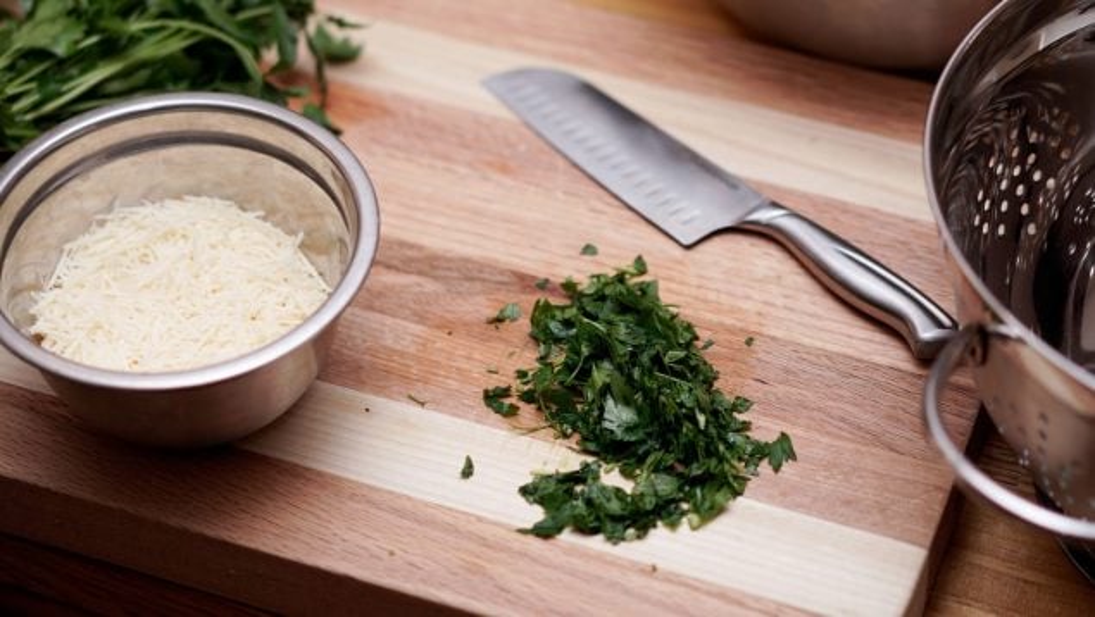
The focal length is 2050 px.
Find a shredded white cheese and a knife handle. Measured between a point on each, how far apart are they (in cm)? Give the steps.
Shredded white cheese: pixel (175, 286), depth ≈ 92.6 cm
Knife handle: pixel (857, 278), depth ≈ 96.6 cm
Difference across the image ≈ 31.5 cm
Depth difference = 96.6 - 92.6 = 4.0 cm
Straight-line distance = sqrt(difference across the image^2 + depth difference^2) = sqrt(31.5^2 + 4.0^2) = 31.8 cm
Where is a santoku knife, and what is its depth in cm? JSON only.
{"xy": [706, 197], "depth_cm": 101.9}
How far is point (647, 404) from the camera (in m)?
0.909
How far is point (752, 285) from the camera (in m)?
0.991
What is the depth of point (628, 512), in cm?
88.8
